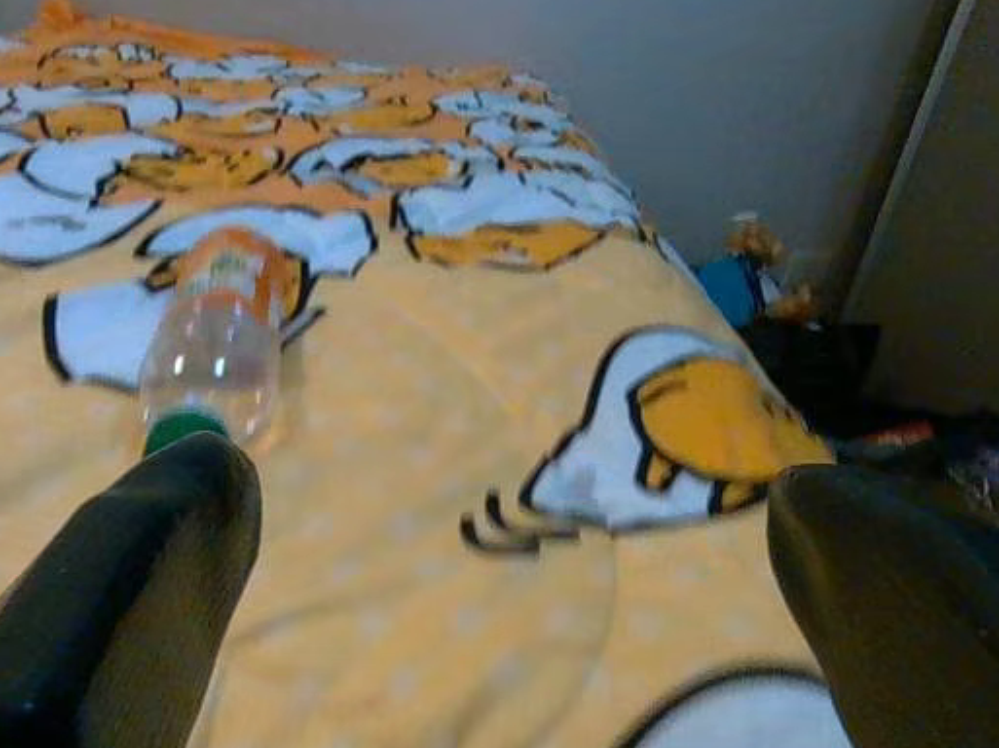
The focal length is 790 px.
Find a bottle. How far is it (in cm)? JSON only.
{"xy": [209, 374], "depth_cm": 30.6}
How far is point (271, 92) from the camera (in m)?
0.95
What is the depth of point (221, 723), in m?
0.22
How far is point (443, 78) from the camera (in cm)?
105.3
